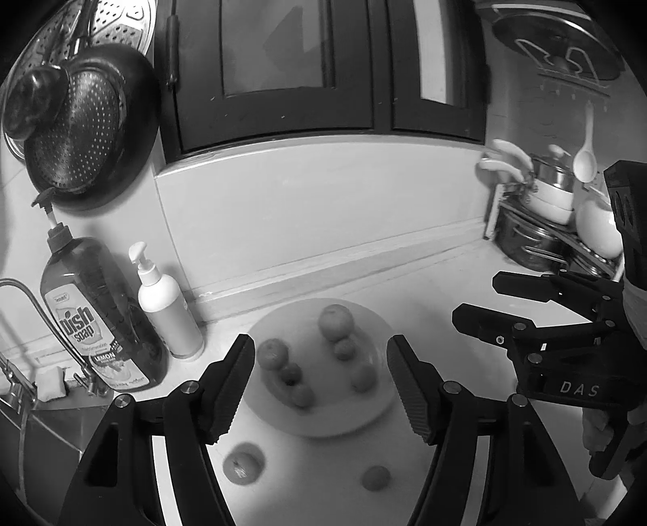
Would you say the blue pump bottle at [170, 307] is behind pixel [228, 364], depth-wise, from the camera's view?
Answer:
yes
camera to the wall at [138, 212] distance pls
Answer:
26.4 cm, roughly.
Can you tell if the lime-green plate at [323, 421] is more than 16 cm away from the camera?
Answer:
yes
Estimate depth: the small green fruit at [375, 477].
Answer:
It's roughly 17.4 cm from the lens.
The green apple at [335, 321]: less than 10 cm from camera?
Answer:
no
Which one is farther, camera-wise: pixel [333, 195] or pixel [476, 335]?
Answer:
Pixel [333, 195] is the more distant one.
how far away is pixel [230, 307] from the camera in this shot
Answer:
Looks like 39.1 cm.
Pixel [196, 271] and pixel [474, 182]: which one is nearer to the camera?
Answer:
Pixel [196, 271] is in front.
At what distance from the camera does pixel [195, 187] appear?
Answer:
28.6 cm, roughly.
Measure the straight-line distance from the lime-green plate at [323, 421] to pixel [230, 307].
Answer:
Close to 24.0 cm.
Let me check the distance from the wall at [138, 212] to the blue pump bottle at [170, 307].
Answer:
Roughly 14.0 cm.
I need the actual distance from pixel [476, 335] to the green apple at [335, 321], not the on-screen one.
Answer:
Straight line: 21.4 cm.
